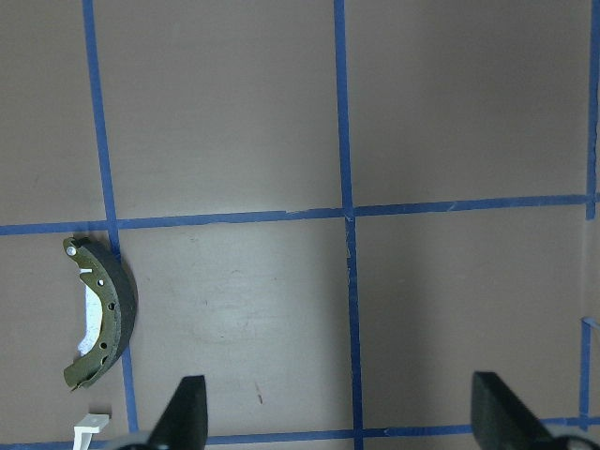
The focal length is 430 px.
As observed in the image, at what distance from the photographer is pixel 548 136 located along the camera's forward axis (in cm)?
42.6

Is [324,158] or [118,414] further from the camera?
[118,414]

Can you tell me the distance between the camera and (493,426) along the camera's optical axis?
0.13 metres

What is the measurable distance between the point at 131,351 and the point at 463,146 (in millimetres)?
400

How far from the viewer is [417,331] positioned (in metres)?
0.45

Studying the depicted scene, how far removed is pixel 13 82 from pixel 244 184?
247 millimetres

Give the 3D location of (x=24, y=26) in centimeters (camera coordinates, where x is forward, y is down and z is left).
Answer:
(41.9, -19.4, 27.0)

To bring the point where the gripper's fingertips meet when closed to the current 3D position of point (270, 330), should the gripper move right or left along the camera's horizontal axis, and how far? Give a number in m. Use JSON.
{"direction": "left", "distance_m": 0.046}

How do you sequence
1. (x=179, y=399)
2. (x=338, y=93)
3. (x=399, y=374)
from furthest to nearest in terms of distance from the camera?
(x=399, y=374) → (x=338, y=93) → (x=179, y=399)

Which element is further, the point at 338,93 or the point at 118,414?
the point at 118,414

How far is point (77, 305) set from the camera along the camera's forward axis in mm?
454

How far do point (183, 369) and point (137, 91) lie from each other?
0.29 metres

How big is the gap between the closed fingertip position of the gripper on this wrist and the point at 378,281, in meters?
0.29

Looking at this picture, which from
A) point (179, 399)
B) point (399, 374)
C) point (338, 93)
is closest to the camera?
point (179, 399)

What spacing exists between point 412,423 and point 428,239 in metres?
0.20

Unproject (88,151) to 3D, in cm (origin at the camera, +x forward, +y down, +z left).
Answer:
(43.4, -7.5, 21.4)

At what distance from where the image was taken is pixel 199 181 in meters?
0.44

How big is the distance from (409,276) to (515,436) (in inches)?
13.20

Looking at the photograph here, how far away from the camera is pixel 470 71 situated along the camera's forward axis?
0.42 m

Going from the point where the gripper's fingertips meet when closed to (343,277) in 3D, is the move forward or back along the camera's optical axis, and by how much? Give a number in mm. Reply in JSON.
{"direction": "forward", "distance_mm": 287}

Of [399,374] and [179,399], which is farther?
[399,374]

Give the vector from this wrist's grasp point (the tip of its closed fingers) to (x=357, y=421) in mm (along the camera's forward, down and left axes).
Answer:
(306, 151, -47)

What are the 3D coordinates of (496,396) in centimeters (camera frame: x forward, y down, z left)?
(12.7, 5.0, -5.7)

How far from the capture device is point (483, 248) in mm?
441

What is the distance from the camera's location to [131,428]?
470 millimetres

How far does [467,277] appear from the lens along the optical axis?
44.5 cm

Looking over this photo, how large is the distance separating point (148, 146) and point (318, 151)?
16.9 cm
